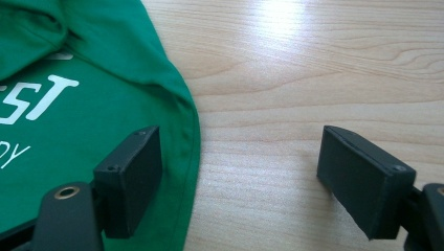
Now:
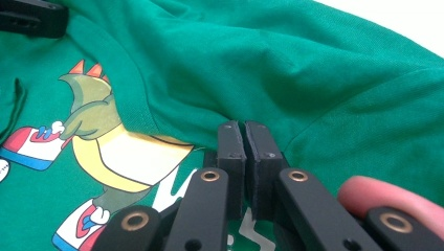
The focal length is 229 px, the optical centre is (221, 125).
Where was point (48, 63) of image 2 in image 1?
out of view
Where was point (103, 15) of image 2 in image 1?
out of view
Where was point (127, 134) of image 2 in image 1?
out of view
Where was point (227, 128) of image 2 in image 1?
moved
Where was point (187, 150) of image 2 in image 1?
out of view
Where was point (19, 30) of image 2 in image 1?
out of view
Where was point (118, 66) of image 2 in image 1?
out of view
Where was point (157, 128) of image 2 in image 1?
out of view
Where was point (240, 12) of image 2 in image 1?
out of view
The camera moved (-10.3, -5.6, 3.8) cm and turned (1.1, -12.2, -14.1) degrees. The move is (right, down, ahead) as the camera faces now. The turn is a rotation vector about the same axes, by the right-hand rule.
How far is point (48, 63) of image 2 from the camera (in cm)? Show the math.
Same point in image 1: out of view, so can't triangulate
Estimated depth ≈ 16.9 cm
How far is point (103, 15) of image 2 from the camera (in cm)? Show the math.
Same point in image 1: out of view, so can't triangulate
Estimated depth ≈ 17.5 cm
